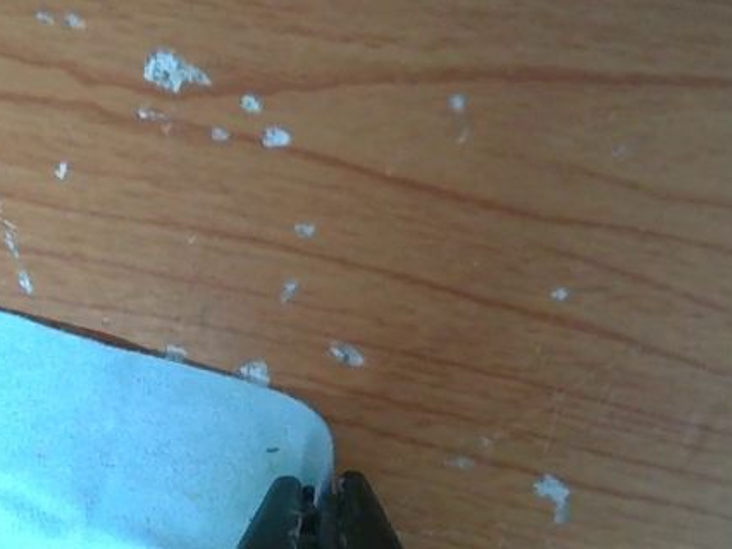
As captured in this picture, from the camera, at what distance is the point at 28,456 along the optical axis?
0.099 m

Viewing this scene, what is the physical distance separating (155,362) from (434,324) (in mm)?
40

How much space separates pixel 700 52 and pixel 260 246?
61 mm

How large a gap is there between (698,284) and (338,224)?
0.157 ft

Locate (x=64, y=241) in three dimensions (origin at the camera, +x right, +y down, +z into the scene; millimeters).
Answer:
(-43, -5, 93)

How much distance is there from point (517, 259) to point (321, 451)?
3.9cm

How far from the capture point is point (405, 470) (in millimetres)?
98

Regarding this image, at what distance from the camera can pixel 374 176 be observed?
0.297ft

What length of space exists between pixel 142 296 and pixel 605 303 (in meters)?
0.064

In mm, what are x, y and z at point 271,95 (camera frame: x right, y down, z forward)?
(-13, -24, 89)

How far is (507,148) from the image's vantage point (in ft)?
0.293

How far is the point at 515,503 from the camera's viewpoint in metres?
0.098

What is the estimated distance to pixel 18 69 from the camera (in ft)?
0.293

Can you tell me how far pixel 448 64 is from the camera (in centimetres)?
8.8

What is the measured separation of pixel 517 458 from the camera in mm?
97

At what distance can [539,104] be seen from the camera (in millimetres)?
88

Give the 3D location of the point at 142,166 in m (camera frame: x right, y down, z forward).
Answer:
(-0.031, -0.015, 0.091)

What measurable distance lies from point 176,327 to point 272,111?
1.32 inches
